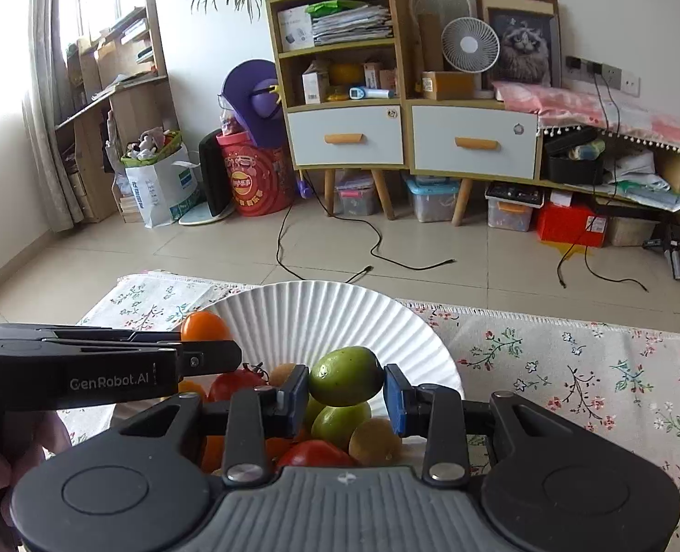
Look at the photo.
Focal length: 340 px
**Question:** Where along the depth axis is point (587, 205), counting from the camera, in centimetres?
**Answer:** Roughly 82.3 centimetres.

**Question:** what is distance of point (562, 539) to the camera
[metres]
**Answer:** Roughly 0.031 metres.

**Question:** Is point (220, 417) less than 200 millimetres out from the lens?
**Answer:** Yes.

